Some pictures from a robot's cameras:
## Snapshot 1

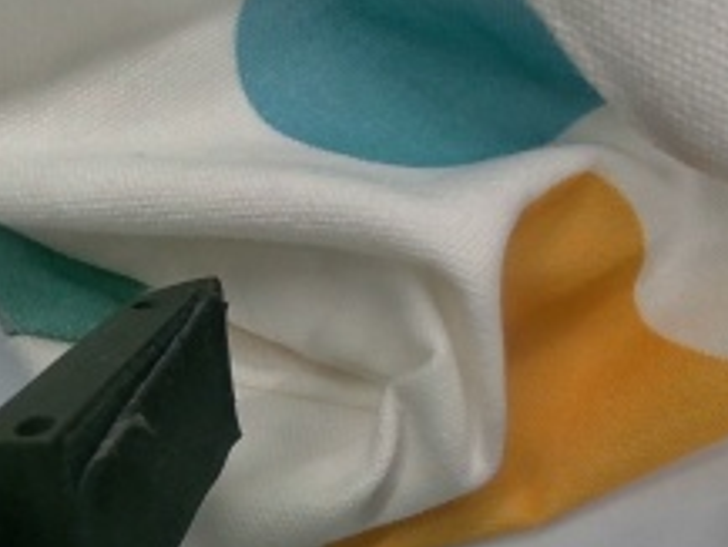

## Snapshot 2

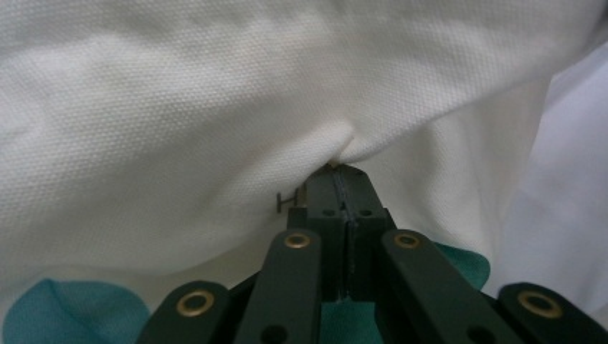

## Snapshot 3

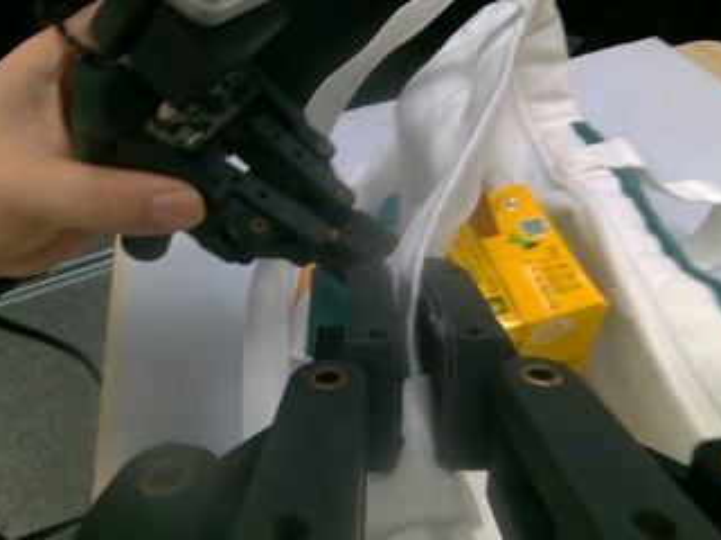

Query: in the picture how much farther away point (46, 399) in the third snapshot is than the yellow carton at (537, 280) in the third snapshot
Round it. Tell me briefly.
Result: Looks like 36 inches.
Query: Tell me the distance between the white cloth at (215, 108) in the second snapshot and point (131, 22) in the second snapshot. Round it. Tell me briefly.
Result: My estimate is 1 inch.
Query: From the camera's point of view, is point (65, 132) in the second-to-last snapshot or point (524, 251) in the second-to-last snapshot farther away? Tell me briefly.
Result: Farther: point (524, 251) in the second-to-last snapshot
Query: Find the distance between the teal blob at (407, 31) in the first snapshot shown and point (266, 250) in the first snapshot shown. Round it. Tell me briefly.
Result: The distance is about 2 inches.
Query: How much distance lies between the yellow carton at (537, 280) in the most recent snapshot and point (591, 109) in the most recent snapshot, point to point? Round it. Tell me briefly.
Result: approx 12 inches
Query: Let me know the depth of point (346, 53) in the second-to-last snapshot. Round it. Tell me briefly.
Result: Depth: 3 inches.
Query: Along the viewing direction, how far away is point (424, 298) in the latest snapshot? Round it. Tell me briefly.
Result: Close to 4 inches.
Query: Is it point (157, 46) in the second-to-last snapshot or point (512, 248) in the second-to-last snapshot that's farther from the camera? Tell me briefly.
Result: Farther: point (512, 248) in the second-to-last snapshot
